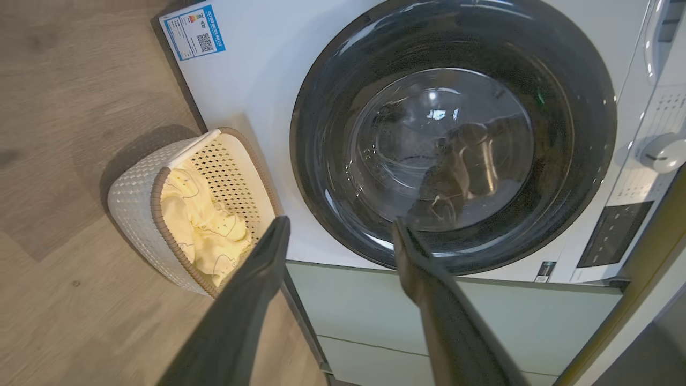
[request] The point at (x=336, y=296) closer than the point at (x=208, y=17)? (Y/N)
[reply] N
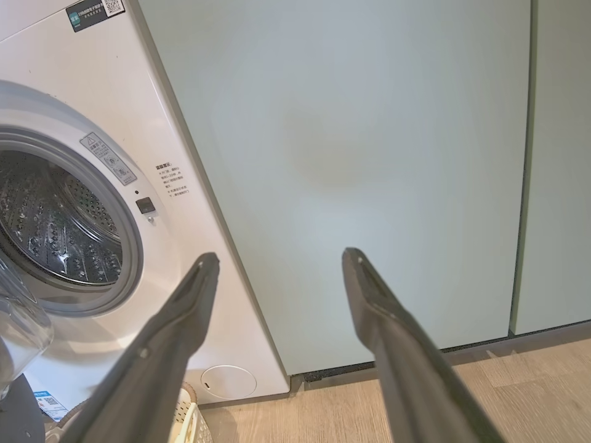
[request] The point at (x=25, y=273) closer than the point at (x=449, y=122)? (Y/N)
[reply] N
